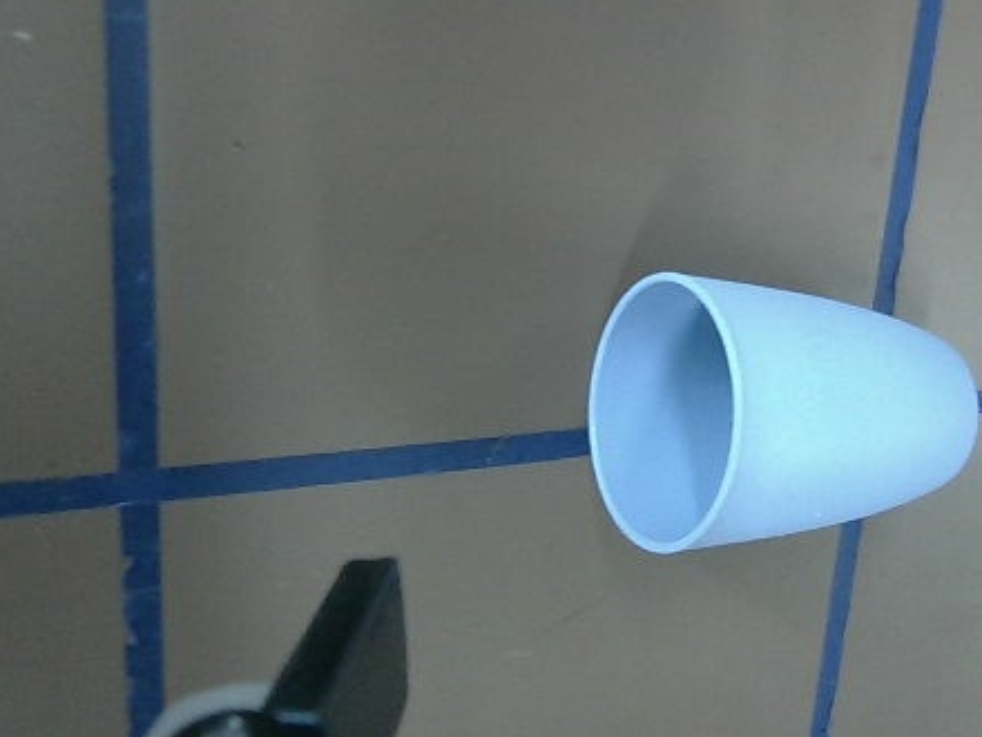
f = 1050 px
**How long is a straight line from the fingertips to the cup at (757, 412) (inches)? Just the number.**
4.3

